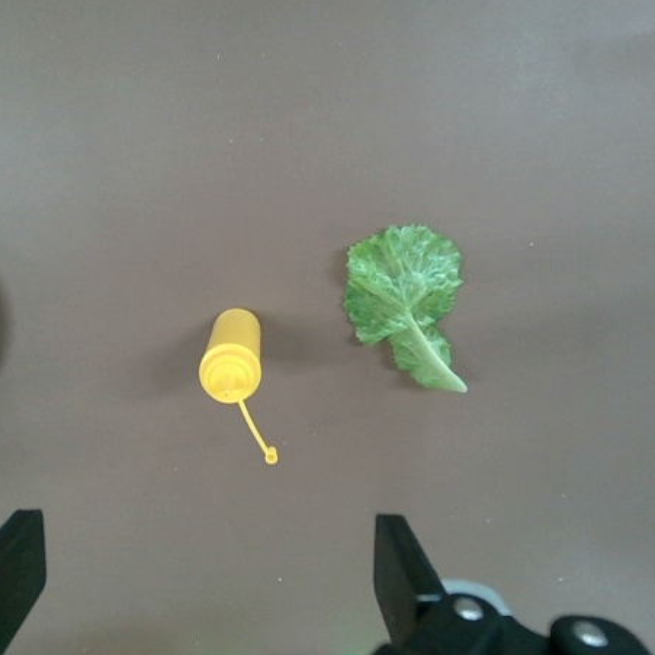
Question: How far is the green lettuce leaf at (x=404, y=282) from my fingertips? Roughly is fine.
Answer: The gap from the gripper tips to the green lettuce leaf at (x=404, y=282) is around 41 centimeters.

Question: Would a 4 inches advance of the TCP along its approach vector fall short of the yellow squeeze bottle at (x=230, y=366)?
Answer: Yep

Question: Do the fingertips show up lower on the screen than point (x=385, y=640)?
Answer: Nope.

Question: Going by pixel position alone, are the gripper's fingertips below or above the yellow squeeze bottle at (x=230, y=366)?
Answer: In the picture, the gripper's fingertips are below the yellow squeeze bottle at (x=230, y=366).

